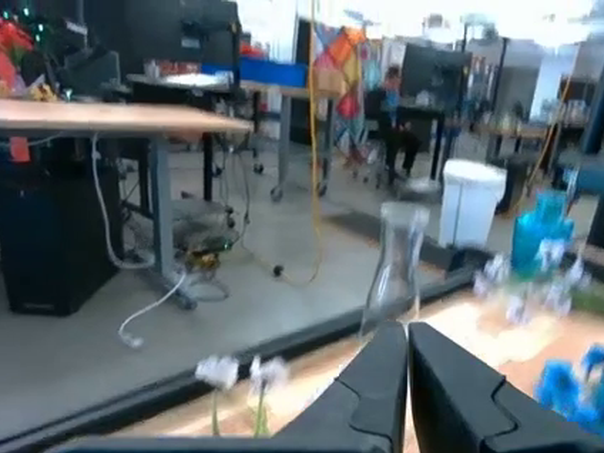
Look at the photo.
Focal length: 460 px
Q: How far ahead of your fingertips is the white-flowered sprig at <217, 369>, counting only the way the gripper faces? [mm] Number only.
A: 200
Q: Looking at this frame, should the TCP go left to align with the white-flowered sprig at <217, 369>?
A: yes
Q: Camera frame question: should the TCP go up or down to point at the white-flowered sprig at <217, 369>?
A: down
